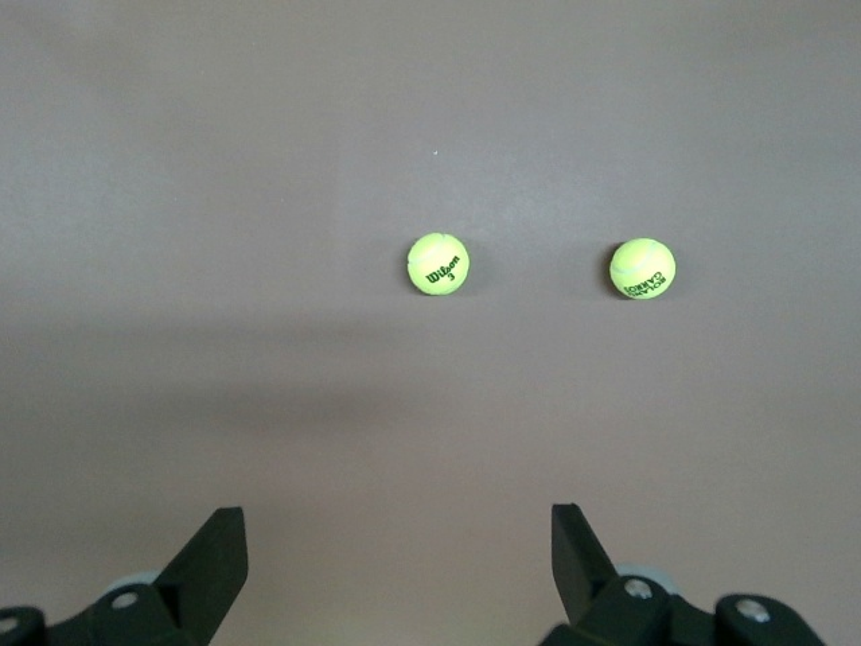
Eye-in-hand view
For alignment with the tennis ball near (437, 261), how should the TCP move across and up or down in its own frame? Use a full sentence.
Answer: To center the tennis ball near (437, 261) on the tool axis, the gripper moves 1.9 cm to the right and 8.1 cm up.
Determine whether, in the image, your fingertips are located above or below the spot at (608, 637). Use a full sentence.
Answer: In the image, the fingertips are above the spot at (608, 637).
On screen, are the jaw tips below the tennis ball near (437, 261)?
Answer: Yes.
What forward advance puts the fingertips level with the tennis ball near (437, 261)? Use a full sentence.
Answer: The remaining forward travel before the fingers are even with the tennis ball near (437, 261) is 40.6 cm.
